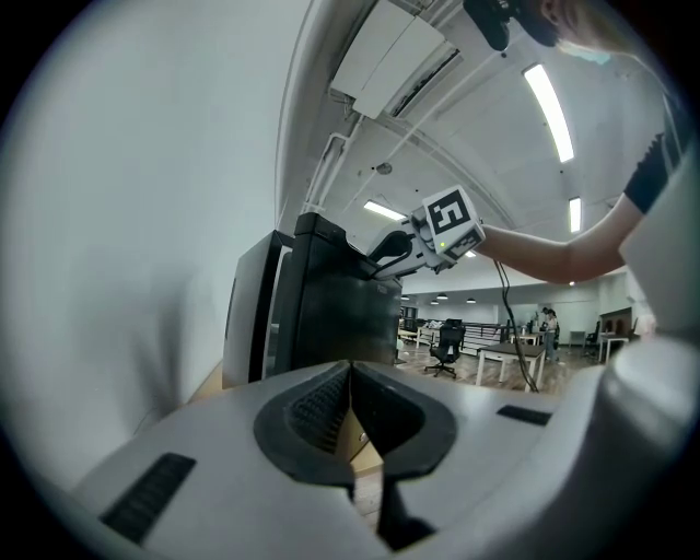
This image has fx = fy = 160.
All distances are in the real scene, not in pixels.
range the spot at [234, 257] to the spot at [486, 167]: 138 in
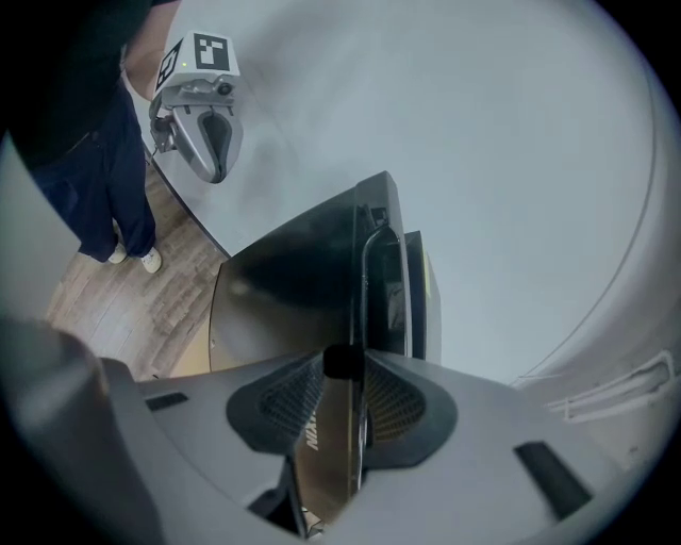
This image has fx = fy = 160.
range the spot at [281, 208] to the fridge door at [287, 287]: 21 in
